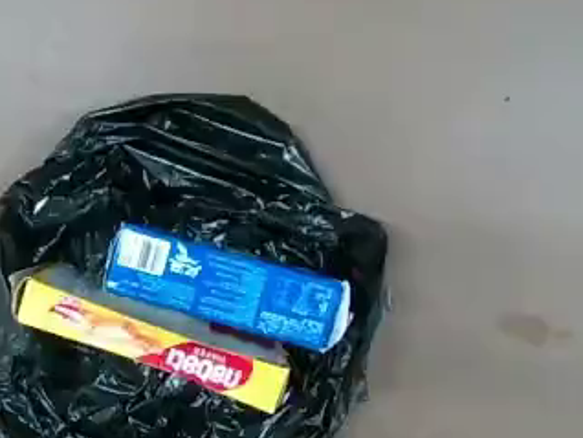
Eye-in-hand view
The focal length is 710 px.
### Is the camera more than 70 cm away from pixel <76, 209>? Return JSON.
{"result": false}

### How far away does pixel <154, 350> sit from the point where this was shot (cm)? Return JSON.
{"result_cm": 49.6}

### Tell me how far it is between pixel <340, 283> and pixel <332, 184>. Answer in cm. Return JSON.
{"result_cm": 9.1}

